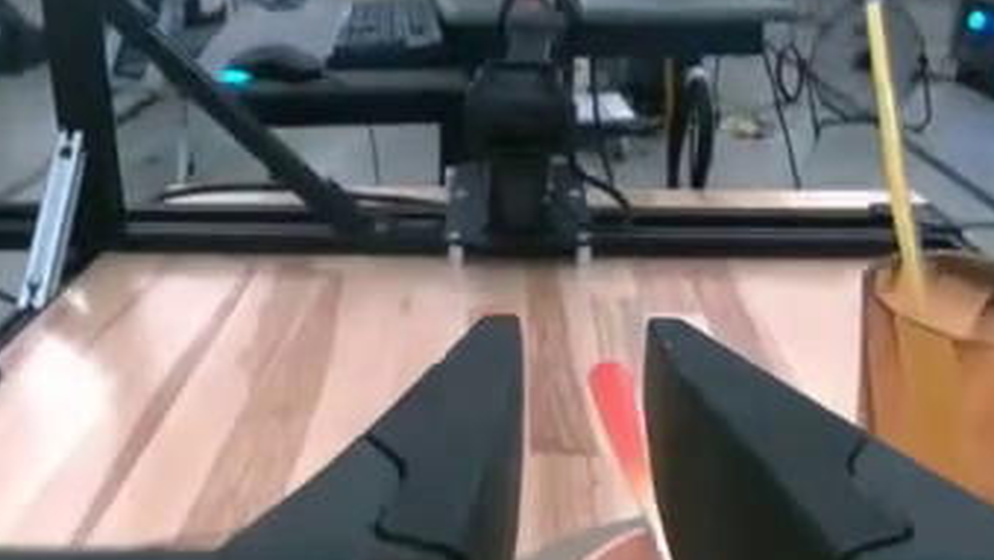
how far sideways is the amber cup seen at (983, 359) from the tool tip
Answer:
6.3 in to the right.
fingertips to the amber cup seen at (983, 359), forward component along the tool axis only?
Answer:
7.7 in.
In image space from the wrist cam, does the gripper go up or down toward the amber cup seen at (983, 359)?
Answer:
Down.
